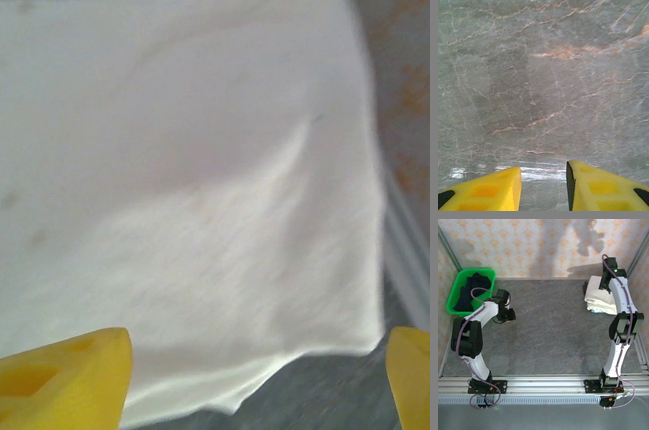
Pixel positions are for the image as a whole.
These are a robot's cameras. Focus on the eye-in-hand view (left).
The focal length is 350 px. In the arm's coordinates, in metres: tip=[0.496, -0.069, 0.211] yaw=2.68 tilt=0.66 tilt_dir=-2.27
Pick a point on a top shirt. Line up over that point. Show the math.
Top shirt: at (194, 206)
Spot straight below the gripper: (223, 306)
Gap right in the image: about -0.019 m
Gap up in the image: about 0.056 m
Image right, in the arm's axes = (cos(yaw), sin(yaw)) = (cos(2.68), sin(2.68)) = (-0.895, 0.445)
Image up, in the arm's axes = (-sin(yaw), cos(yaw)) = (-0.445, -0.895)
Move = gap right * image right + gap up * image up = -0.019 * (-0.895, 0.445) + 0.056 * (-0.445, -0.895) = (-0.008, -0.059) m
New position = tip + move = (0.496, -0.069) + (-0.008, -0.059) = (0.488, -0.128) m
Distance to move = sqrt((-0.008)^2 + (-0.059)^2) = 0.060 m
Lined up before moving (within 0.02 m)? 0.060 >= 0.02, so no
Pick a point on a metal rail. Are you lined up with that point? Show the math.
Metal rail: at (417, 270)
Spot straight below the gripper: (223, 306)
Gap right in the image: about 0.200 m
Gap up in the image: about 0.025 m
Image right, in the arm's axes = (cos(yaw), sin(yaw)) = (cos(2.68), sin(2.68)) = (-0.895, 0.445)
Image up, in the arm's axes = (-sin(yaw), cos(yaw)) = (-0.445, -0.895)
Move = gap right * image right + gap up * image up = 0.200 * (-0.895, 0.445) + 0.025 * (-0.445, -0.895) = (-0.190, 0.067) m
New position = tip + move = (0.496, -0.069) + (-0.190, 0.067) = (0.306, -0.002) m
Distance to move = sqrt((-0.190)^2 + 0.067^2) = 0.201 m
Lined up (within 0.02 m)? 0.201 >= 0.02, so no
